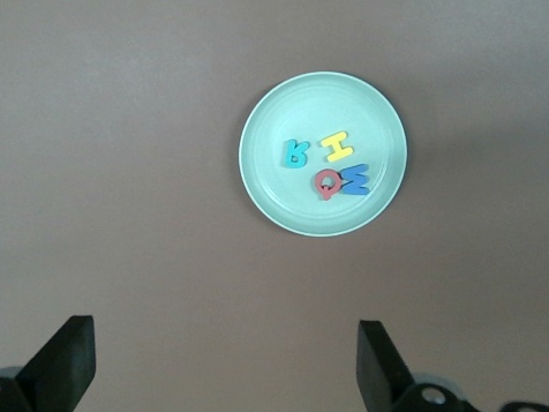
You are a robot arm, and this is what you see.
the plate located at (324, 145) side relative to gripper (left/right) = right
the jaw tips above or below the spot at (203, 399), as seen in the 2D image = above
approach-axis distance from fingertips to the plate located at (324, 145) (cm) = 39.4
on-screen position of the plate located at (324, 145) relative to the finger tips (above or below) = above
